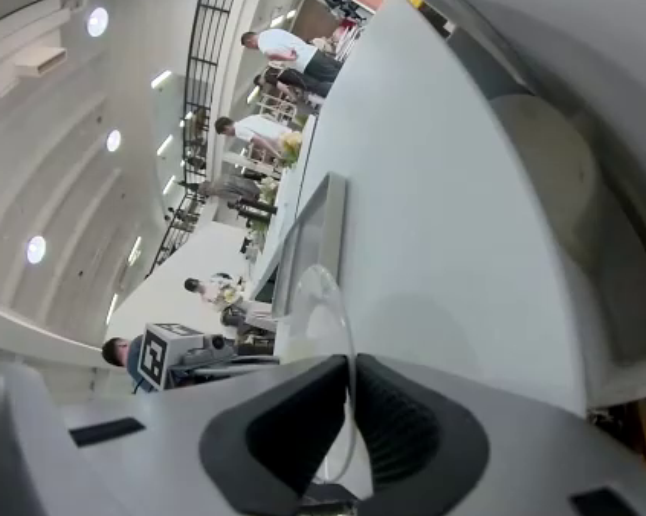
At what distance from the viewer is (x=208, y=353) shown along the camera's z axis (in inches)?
10.50

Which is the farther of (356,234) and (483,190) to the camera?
(356,234)

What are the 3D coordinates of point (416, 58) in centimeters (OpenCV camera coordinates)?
(13.3, -29.8, 25.6)

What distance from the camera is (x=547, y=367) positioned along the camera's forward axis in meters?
0.07

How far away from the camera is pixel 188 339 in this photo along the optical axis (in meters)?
0.26

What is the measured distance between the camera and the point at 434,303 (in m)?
0.15

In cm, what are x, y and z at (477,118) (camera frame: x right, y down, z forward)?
(12.6, -11.5, 14.6)

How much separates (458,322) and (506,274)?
1.72 inches

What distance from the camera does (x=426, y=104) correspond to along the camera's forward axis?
0.702 feet

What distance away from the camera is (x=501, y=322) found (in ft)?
0.34

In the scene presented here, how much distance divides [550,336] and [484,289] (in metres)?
0.05

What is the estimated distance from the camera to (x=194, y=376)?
8.66 inches

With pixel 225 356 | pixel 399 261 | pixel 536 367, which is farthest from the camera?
pixel 225 356

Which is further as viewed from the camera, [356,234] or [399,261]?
[356,234]

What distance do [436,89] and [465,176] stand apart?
0.459ft

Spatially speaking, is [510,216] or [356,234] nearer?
[510,216]

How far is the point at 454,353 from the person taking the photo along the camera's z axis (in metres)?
0.13

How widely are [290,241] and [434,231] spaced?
18.49 inches

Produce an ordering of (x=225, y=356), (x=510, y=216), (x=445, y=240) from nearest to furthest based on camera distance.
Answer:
(x=510, y=216) → (x=445, y=240) → (x=225, y=356)

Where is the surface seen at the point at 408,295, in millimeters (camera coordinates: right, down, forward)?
(71, 32, 184)

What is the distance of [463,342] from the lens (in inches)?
4.89

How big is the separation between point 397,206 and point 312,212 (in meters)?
0.29

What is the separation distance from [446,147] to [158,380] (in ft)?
1.28
